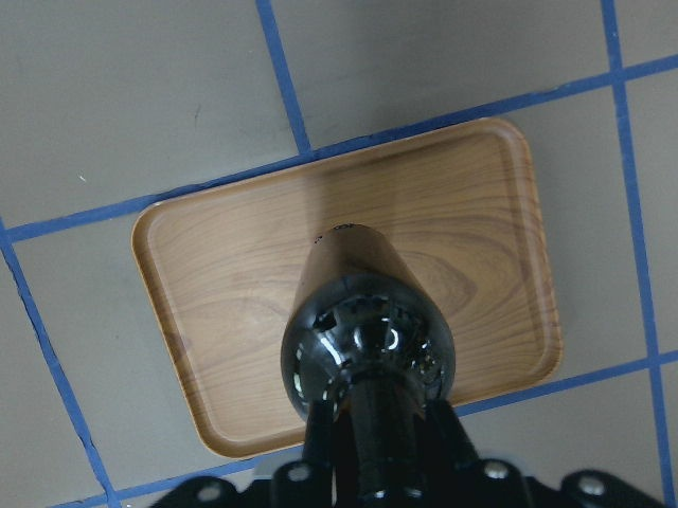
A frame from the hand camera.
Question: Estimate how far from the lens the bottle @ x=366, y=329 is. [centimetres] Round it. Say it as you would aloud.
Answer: nineteen centimetres

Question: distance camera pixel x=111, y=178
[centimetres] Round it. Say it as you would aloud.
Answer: thirty-seven centimetres

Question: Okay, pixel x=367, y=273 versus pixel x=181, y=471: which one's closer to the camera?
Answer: pixel x=367, y=273

